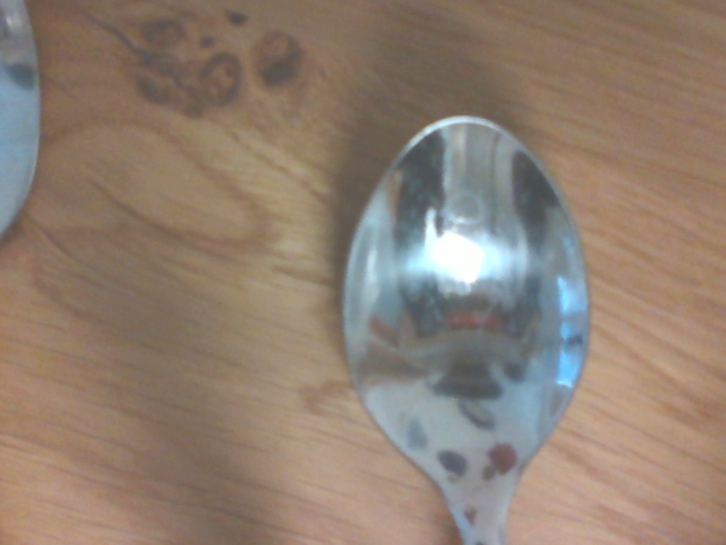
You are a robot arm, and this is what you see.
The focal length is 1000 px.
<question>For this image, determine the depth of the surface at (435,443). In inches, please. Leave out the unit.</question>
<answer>5.9</answer>
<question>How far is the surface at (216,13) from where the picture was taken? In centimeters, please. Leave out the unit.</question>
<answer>15.7</answer>
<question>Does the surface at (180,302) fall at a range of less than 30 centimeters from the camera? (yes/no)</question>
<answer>yes</answer>
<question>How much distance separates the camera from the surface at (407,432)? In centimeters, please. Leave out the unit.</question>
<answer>15.0</answer>
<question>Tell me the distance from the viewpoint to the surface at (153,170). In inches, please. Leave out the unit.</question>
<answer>6.2</answer>
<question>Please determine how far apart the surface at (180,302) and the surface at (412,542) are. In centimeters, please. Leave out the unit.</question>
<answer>5.4</answer>
